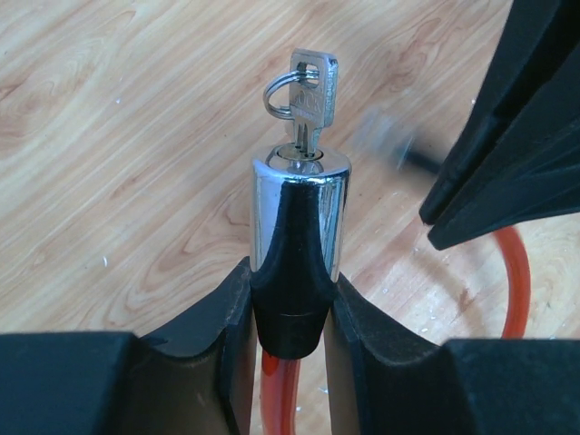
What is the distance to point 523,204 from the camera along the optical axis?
4.64 inches

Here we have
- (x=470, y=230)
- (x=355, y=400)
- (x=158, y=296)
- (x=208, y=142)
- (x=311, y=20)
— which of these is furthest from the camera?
(x=311, y=20)

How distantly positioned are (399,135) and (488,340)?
0.298m

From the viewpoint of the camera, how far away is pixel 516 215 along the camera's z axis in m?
0.122

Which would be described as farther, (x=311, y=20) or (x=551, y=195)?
(x=311, y=20)

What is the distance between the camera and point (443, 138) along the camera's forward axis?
1.033 ft

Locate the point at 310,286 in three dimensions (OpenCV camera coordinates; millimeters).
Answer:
(6, 18, 104)

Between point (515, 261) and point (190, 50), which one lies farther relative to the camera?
point (190, 50)

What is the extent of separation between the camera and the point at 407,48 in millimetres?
329

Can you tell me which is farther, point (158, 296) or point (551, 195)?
point (158, 296)

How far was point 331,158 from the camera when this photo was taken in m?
0.101

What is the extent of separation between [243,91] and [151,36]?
0.090 m

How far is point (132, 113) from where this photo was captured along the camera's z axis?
1.017ft

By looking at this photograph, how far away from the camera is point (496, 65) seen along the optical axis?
10.5cm

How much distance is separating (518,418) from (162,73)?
338mm

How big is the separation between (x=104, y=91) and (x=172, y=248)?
0.139 metres

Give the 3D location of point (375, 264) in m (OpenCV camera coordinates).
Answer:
(0.064, 0.036, 0.293)

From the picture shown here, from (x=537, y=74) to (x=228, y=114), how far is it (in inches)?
9.69

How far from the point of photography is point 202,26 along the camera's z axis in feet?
1.070

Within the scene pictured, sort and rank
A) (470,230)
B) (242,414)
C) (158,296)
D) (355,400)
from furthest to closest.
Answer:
(158,296), (470,230), (242,414), (355,400)

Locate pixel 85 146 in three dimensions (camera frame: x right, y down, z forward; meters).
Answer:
(-0.158, -0.055, 0.304)

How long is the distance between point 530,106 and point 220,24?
0.956 ft

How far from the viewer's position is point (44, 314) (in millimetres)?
279
